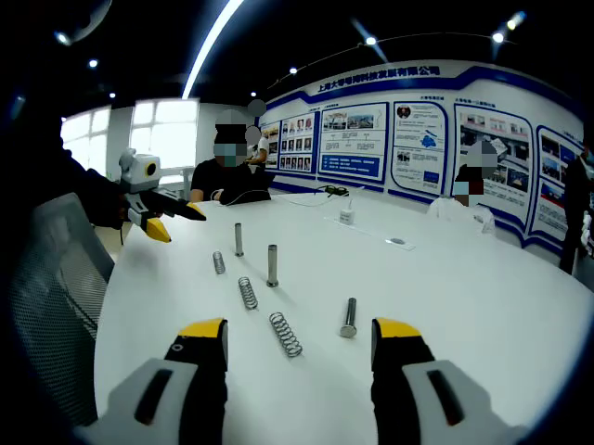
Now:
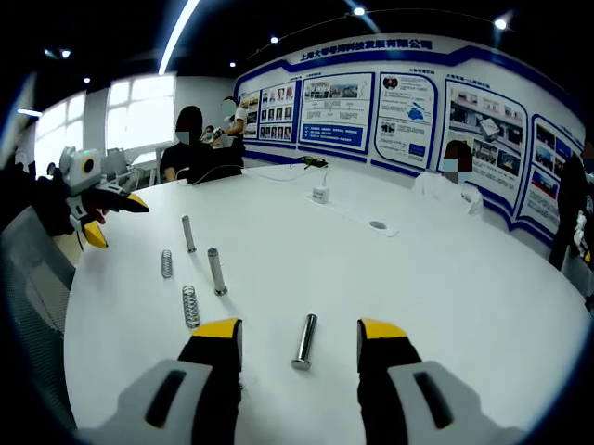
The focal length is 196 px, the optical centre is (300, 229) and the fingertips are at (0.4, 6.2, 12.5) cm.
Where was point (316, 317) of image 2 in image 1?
[355, 300]
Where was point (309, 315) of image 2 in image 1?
[350, 298]
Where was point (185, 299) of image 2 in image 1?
[241, 289]
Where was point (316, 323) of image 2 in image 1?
[355, 304]
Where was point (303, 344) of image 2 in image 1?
[348, 316]
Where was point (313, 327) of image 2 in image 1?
[354, 307]
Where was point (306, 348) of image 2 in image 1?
[351, 320]
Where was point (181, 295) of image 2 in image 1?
[237, 285]
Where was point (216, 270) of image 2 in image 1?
[273, 263]
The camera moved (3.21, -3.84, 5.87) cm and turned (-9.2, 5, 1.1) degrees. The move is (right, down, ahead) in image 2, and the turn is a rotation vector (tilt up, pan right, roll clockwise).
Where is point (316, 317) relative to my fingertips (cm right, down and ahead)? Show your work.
Match in image 1: (355, 300)
Lens distortion: small
Without the rotation = (355, 300) rotated by (9.2, -5, -1.1) degrees = (336, 264)
Shift in y = 264 − 317 = -53 px
Pixels from centre = 264 − 229 = 35 px
Depth = (focal length × move down − pixels from centre × move ahead) ÷ shift = (196 × (-3.84) − 35 × 5.87) ÷ (-53) = (-752.64 − 205.45) ÷ (-53) = -958.09 ÷ (-53) = 18.1 cm
Right of the camera ≈ 1.6 cm
Down from the camera ≈ 8.8 cm
From the fingertips = (right, down, depth) − fingertips = (1.6, 8.8, 18.1) − (0.4, 6.2, 12.5) = (1.2, 2.6, 5.6) cm
If I closed now, would that point be between the fingertips? no
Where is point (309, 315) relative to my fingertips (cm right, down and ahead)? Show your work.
Match in image 1: (350, 298)
Lens distortion: small
Without the rotation = (350, 298) rotated by (9.2, -5, -1.1) degrees = (331, 263)
Shift in y = 263 − 315 = -52 px
Pixels from centre = 263 − 229 = 34 px
Depth = (focal length × move down − pixels from centre × move ahead) ÷ shift = (196 × (-3.84) − 34 × 5.87) ÷ (-52) = (-752.64 − 199.58) ÷ (-52) = -952.22 ÷ (-52) = 18.3 cm
Right of the camera ≈ 0.9 cm
Down from the camera ≈ 8.7 cm
From the fingertips = (right, down, depth) − fingertips = (0.9, 8.7, 18.3) − (0.4, 6.2, 12.5) = (0.5, 2.5, 5.8) cm
If I closed now, would that point be between the fingertips? no
